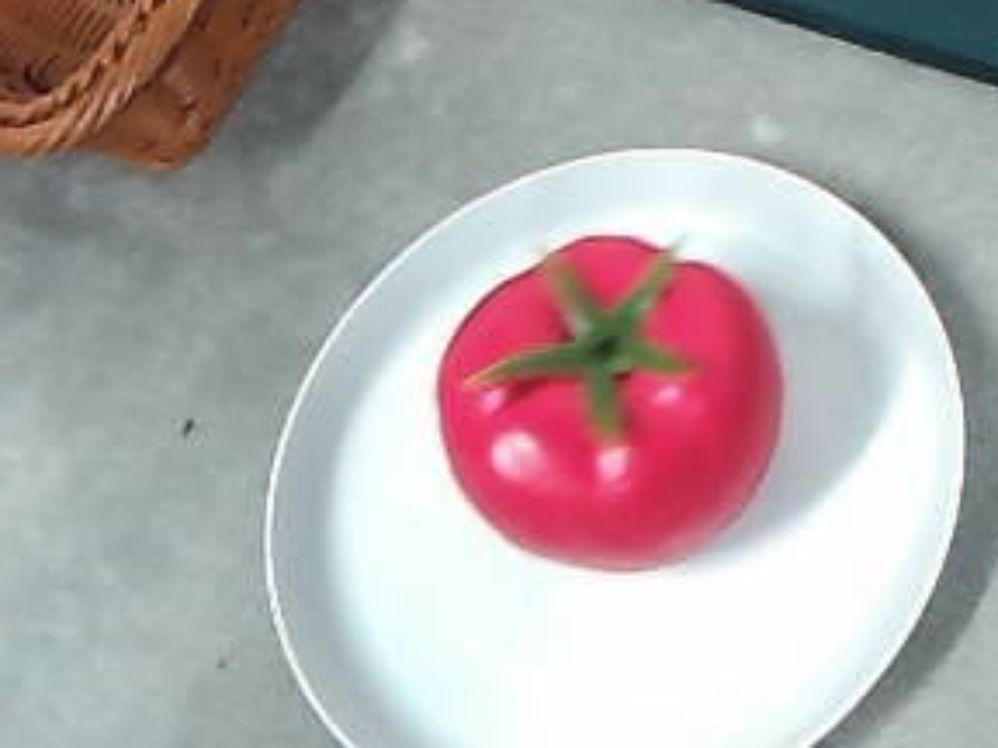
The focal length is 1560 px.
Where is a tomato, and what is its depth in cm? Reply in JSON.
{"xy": [611, 389], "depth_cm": 35.2}
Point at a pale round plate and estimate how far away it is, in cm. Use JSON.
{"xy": [535, 694], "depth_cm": 39.1}
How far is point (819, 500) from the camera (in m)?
0.39
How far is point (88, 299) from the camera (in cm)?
49.2
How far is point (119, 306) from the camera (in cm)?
48.7
